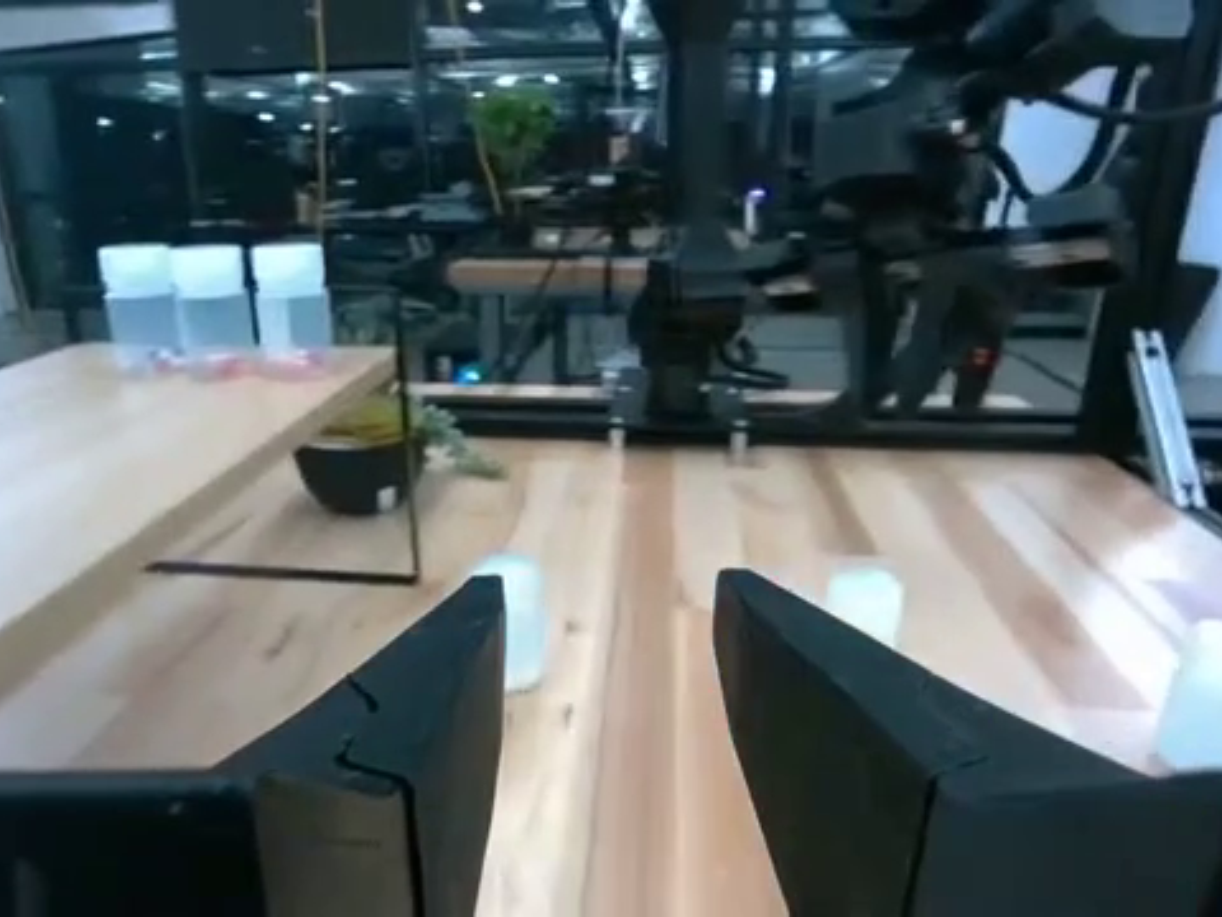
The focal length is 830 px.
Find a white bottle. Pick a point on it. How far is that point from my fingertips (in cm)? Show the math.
Where the fingertips would meet: at (608, 612), depth ≈ 11.0 cm
White bottle: at (288, 263), depth ≈ 39.5 cm
Forward = object depth - fingertip depth = 39.5 - 11.0 = 28.5 cm
Right of the fingertips ≈ -12.7 cm
Down from the fingertips ≈ -11.7 cm
Straight-line distance = √(forward² + right² + down²) = √(28.5² + (-12.7)² + (-11.7)²) = 33.3 cm
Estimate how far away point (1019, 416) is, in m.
0.763
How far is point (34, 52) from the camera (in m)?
4.075
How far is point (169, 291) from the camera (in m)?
0.407
